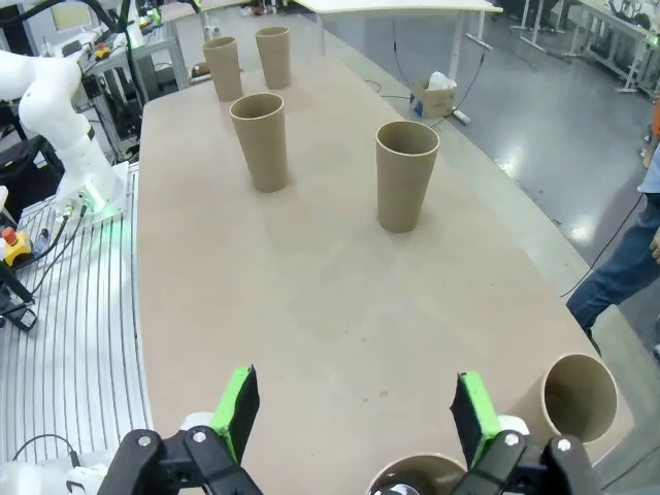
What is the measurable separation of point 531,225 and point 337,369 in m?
1.737

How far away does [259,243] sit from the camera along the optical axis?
58.3 centimetres

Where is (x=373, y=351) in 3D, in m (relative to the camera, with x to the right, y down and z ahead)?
(0.057, 0.116, 0.464)

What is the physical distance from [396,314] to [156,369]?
34.0cm

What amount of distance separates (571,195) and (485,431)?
2.373 m

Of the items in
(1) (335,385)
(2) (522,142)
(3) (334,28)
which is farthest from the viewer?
(3) (334,28)

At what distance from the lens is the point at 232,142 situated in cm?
76.9

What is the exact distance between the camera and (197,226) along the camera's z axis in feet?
2.018

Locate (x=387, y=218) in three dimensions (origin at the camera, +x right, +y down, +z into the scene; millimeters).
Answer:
(89, -66, 567)

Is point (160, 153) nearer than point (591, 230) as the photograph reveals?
Yes

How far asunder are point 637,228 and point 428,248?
75.0 centimetres

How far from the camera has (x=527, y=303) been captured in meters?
0.491

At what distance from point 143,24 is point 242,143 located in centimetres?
263.8

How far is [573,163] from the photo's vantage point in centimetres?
210.7

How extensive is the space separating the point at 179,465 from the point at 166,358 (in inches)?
16.87

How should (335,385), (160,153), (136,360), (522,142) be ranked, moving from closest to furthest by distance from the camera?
(335,385) < (136,360) < (160,153) < (522,142)

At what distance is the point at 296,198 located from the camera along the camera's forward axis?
0.643 meters

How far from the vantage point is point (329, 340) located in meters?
0.477

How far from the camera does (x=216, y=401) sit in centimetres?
42.9

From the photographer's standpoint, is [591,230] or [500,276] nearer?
[500,276]

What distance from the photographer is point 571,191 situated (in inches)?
76.45

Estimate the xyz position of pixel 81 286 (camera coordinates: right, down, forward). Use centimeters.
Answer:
(-56.8, 5.9, 71.7)

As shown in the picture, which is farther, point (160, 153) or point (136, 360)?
point (160, 153)
